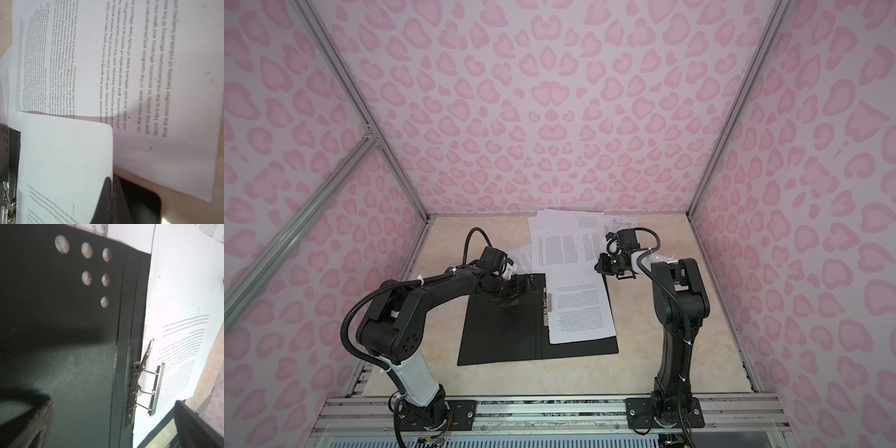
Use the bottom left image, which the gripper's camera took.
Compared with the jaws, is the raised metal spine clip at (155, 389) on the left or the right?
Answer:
That's right.
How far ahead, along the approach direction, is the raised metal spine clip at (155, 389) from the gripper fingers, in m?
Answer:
The raised metal spine clip at (155, 389): 0.045 m.
